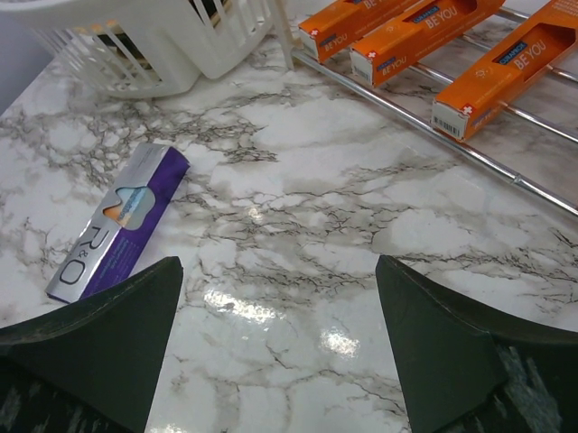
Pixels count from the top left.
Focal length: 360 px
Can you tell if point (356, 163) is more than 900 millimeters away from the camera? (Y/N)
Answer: N
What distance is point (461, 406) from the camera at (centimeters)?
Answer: Maybe 7.5 centimeters.
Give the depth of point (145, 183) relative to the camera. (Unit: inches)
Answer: 14.6 inches, roughly.
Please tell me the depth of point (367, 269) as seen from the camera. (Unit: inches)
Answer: Looks like 11.9 inches.
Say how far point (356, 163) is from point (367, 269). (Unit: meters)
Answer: Looks like 0.113 meters.
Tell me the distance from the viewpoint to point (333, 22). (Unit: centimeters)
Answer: Looks like 37.8 centimeters.
